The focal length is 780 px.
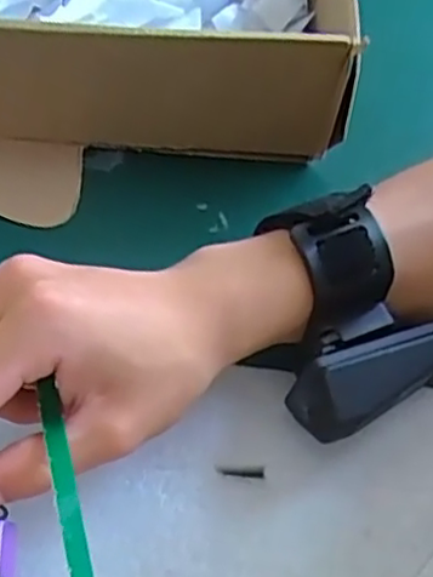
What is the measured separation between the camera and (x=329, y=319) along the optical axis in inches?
12.33

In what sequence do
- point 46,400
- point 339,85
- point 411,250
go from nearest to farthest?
point 46,400, point 411,250, point 339,85

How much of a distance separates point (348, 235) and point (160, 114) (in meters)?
0.14

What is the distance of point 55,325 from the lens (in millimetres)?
236

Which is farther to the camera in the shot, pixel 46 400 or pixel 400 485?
pixel 400 485

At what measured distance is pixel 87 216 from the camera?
1.303 ft

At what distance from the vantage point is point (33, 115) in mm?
394

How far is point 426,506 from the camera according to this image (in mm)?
313

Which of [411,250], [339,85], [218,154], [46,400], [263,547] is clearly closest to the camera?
[46,400]

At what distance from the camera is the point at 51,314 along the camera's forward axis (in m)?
0.24

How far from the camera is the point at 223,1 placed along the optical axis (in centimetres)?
45.6

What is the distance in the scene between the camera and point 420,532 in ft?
1.00

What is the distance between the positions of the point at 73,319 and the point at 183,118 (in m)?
0.18

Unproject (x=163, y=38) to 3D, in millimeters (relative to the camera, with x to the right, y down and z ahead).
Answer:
(-24, -107, 356)

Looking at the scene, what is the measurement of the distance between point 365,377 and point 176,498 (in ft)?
0.29

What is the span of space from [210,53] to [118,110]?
0.06m

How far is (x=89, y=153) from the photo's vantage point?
0.41m

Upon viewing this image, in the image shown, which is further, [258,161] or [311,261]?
[258,161]

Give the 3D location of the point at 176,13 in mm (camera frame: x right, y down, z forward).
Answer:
(-23, -148, 449)

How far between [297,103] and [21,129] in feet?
0.45

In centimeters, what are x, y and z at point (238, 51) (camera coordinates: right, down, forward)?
(0.9, -10.3, 36.3)

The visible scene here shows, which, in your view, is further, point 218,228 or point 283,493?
point 218,228

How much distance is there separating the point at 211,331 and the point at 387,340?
7.7cm
